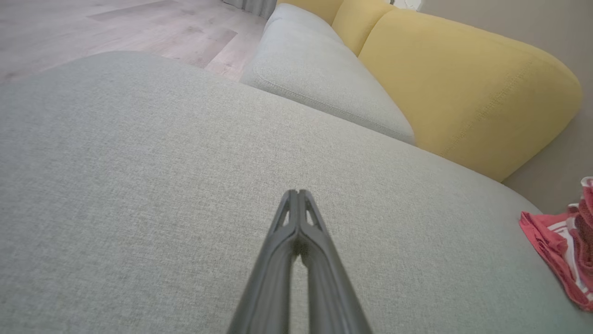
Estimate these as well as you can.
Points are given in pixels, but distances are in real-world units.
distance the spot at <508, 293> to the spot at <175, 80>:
52.2 centimeters
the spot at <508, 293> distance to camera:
25.6 centimeters
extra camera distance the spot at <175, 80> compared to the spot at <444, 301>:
11.5 centimeters
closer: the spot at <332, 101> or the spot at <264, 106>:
the spot at <264, 106>
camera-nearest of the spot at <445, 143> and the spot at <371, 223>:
the spot at <371, 223>
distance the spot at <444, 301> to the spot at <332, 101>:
52.1 centimeters
